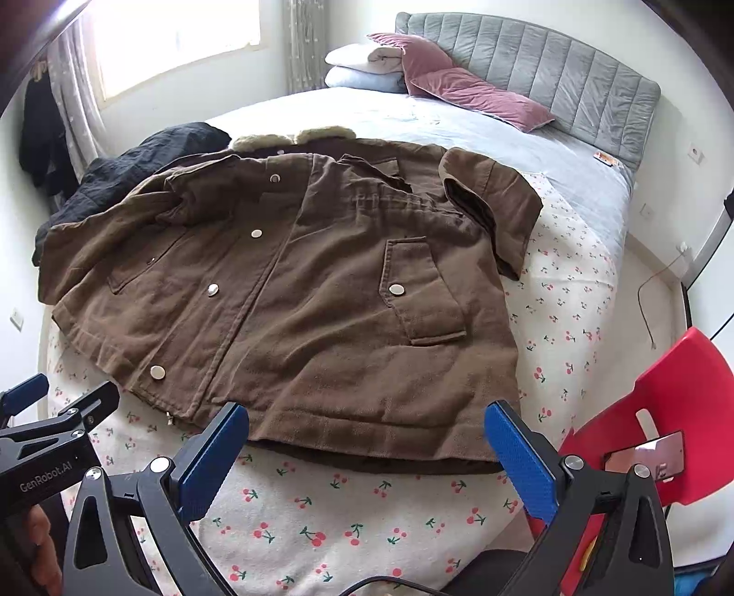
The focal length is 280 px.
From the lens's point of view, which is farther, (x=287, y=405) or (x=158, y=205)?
(x=158, y=205)

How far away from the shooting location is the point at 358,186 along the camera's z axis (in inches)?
13.04

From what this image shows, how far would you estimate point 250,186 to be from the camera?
339mm

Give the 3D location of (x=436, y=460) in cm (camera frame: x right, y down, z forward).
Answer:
(4.9, 9.8, 18.1)

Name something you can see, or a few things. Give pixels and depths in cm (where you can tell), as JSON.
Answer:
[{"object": "large brown jacket", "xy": [294, 293], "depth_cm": 26.5}, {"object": "grey headboard", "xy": [574, 77]}, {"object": "red chair", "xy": [665, 413]}, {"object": "black garment", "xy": [137, 161]}]

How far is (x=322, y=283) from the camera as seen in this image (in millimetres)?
273

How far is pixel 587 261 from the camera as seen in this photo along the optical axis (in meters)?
0.369

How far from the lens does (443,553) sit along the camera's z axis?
0.144 m

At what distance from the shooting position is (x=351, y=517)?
16.1cm

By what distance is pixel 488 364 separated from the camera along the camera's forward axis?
205 millimetres

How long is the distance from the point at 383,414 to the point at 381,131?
785 millimetres

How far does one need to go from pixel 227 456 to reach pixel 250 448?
121 millimetres

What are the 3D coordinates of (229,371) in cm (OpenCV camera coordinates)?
(-11.1, 3.9, 20.5)

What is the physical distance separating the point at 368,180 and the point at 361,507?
35.3cm

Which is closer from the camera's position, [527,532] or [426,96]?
[527,532]

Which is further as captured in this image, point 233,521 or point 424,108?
point 424,108

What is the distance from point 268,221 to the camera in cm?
34.0

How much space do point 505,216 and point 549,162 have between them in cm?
56.9
